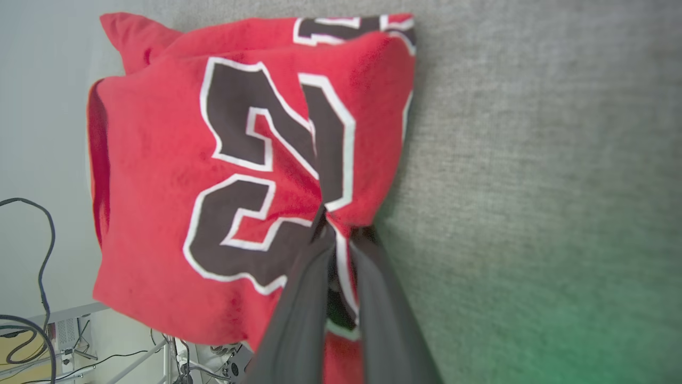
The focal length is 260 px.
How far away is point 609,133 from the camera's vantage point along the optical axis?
0.05 meters

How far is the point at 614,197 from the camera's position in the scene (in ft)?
0.17

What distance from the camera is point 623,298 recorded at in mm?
52

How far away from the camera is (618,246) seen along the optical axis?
0.171ft
